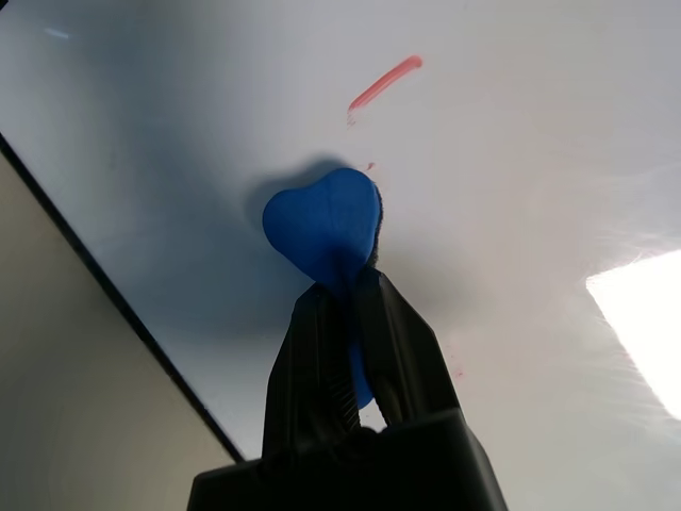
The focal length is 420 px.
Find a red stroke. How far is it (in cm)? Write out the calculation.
Position in the image: (382, 83)
Opposite edges: (349, 107), (420, 57)
Apparent size = √((420 − 349)² + (107 − 57)²) = 87 px
True size ≈ 2.6 cm
Depth = focal length × true size / apparent size = 420 × 2.6 / 87 = 12.6 cm
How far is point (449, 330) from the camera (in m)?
0.155
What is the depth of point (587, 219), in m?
0.135
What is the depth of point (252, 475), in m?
0.071
